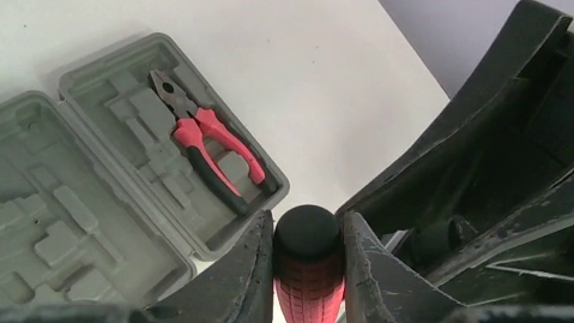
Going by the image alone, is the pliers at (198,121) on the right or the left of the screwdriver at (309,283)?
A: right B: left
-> B
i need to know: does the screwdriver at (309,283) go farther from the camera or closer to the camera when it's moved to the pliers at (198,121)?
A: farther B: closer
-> A
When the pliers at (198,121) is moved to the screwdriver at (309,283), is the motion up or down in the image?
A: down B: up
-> A
